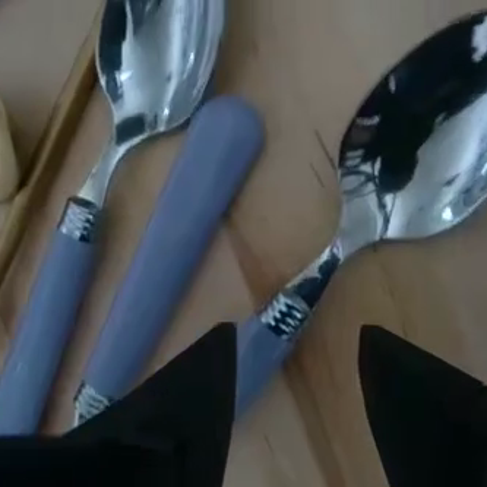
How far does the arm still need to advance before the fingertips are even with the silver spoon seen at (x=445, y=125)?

9mm

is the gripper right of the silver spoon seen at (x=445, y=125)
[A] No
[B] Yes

[A] No

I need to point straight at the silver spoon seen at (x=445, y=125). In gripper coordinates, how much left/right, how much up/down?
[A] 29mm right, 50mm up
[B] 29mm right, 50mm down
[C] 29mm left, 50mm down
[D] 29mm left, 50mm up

[A] 29mm right, 50mm up

